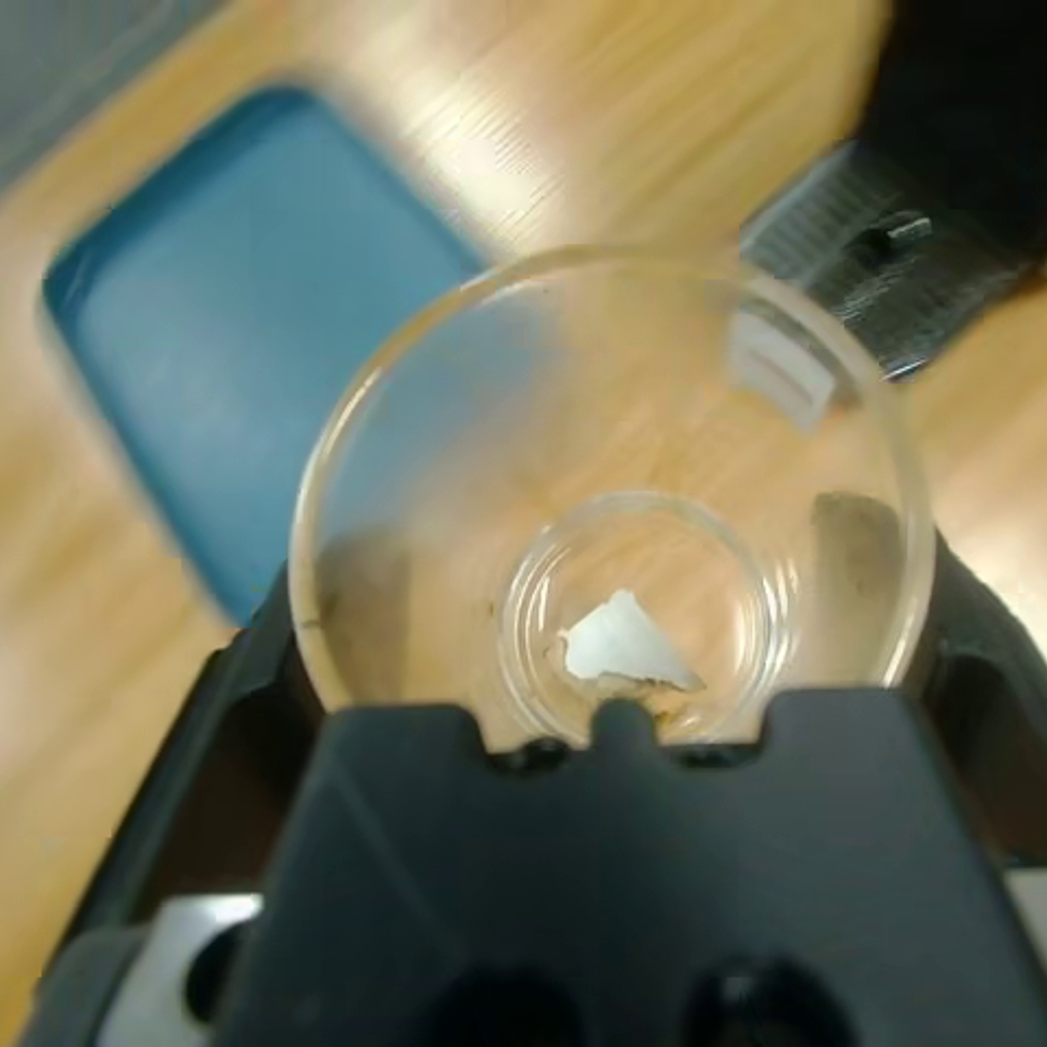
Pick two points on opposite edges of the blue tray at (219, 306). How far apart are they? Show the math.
Real span ≈ 17.1 cm
Opposite edges: (131, 459), (408, 188)
Span in pixels = √((408 - 131)² + (459 - 188)²) = 388 px
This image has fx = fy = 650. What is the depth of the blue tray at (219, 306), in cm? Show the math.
Distance = focal length × real span / span in pixels = 650 × 17.1 / 388 = 28.6 cm
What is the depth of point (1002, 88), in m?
0.179
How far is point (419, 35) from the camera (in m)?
0.315
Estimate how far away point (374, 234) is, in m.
0.289
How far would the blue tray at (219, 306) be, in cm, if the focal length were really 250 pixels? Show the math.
Distance = focal length × real span / span in pixels = 250 × 17.1 / 388 = 11.0 cm
